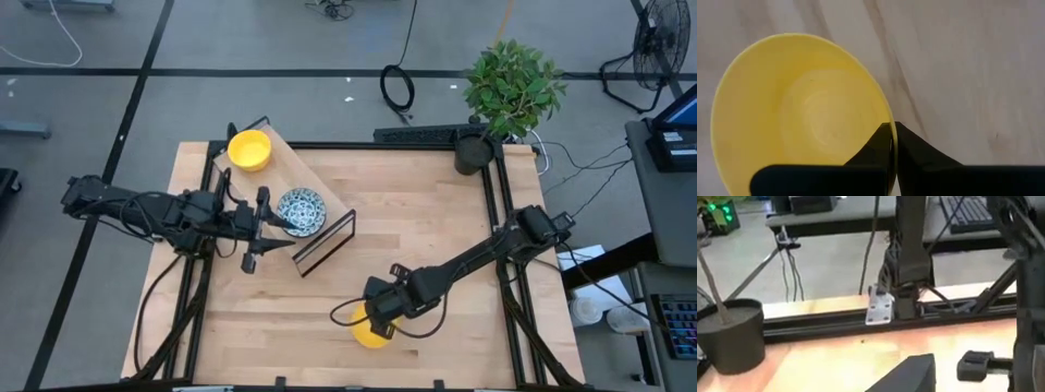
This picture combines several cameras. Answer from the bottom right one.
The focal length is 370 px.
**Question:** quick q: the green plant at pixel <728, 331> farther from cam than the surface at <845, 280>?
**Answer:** No.

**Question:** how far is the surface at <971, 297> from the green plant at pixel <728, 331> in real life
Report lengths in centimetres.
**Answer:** Around 45.4 centimetres.

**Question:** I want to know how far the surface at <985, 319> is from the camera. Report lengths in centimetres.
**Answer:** Around 70.8 centimetres.

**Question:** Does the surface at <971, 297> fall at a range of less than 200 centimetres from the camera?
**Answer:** Yes.

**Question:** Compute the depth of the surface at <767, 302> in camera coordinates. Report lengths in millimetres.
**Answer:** Around 2968 millimetres.

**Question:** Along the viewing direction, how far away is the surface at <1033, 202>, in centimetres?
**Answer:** Around 30.6 centimetres.

